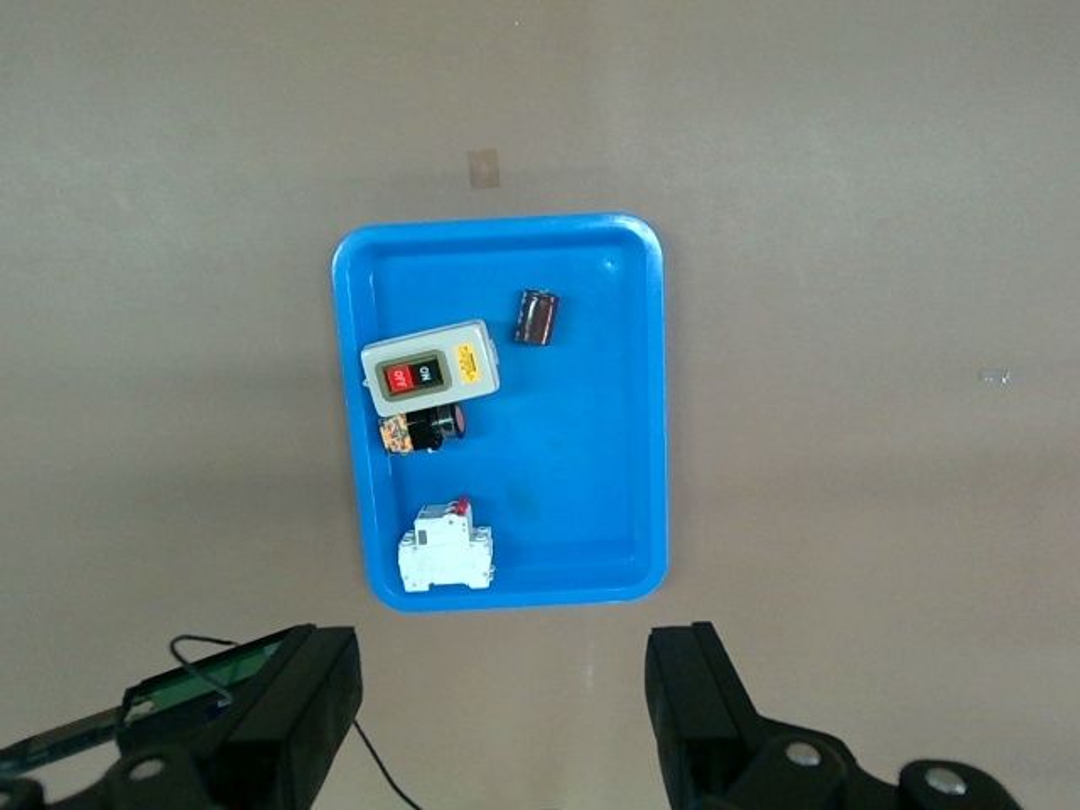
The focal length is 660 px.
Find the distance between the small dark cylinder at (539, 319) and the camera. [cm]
About 53.0 cm.
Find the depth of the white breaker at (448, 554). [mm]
I'd say 559 mm.
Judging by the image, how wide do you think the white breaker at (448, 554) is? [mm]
Around 79 mm across.
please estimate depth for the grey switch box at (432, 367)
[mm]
Somewhere near 508 mm.
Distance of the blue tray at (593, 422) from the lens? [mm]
Roughly 574 mm.
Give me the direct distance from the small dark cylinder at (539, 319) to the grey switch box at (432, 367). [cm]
About 9.4 cm.
